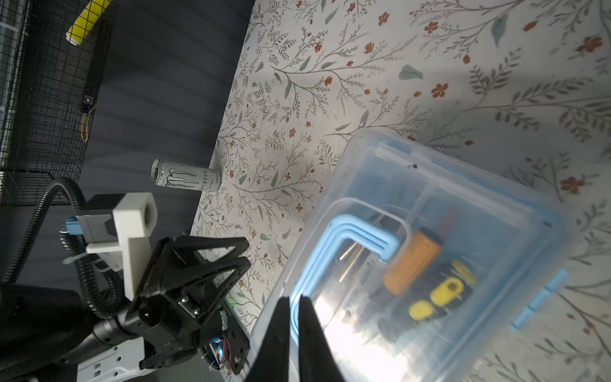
What's the 3D distance point (238, 24) to point (223, 129) (cm)?
Answer: About 27.7 cm
what depth is point (238, 24) at
Report lengths in cm.
Answer: About 59.3 cm
How far is point (366, 239) from point (356, 333) (cm)?
Answer: About 7.1 cm
So how far is point (224, 61) from point (259, 273) (cm)?
Answer: About 53.6 cm
Give me the depth of point (366, 239). Report lengths in cm.
Answer: About 16.3 cm
How far away does point (223, 129) sit from the point where this was shot (cm)?
Answer: About 58.5 cm
